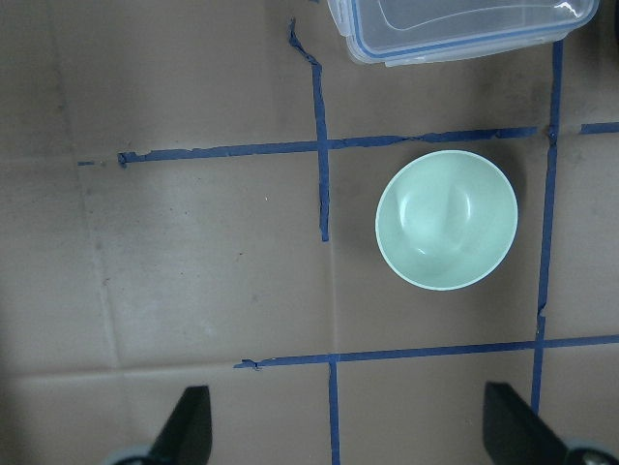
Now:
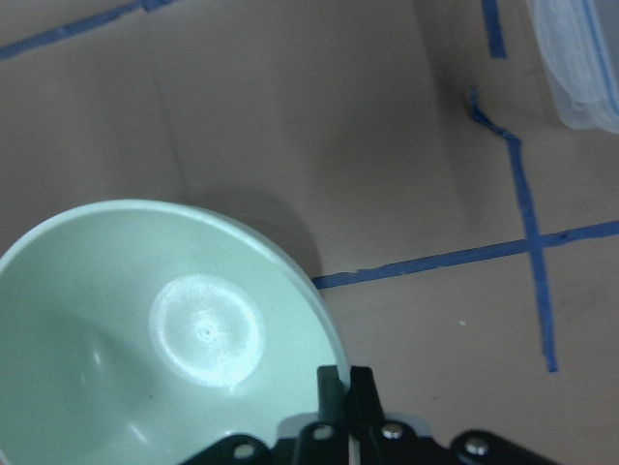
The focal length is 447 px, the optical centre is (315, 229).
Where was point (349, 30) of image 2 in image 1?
out of view
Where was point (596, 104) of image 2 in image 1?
[350, 37]
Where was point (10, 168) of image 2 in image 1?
out of view
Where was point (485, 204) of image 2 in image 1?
[291, 111]
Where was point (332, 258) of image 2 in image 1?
[174, 136]
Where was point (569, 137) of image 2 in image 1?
[354, 70]
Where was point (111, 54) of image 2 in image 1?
out of view
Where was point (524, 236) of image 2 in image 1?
[316, 139]
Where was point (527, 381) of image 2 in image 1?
[308, 246]
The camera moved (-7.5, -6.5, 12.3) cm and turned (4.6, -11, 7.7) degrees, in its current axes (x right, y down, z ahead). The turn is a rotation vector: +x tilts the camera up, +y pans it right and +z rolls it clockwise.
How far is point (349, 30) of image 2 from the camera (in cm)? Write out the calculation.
In image 1: out of view, so can't triangulate
Depth ≈ 32.1 cm
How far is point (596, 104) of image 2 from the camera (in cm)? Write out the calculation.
In image 1: (350, 37)
Lens distortion: small
Corrected for the turn = (350, 37) rotated by (-4.6, 11, -7.7) degrees = (412, 65)
Parallax in x = 412 - 596 = -184 px
Pixels from centre = 412 - 315 = 97 px
Depth = (focal length * move right - pixels from centre * move ahead) / parallax = (447 * (-7.5) - 97 * 12.3) / (-184) = (-3352.5 - 1193.1) / (-184) = -4545.6 / (-184) = 24.7 cm
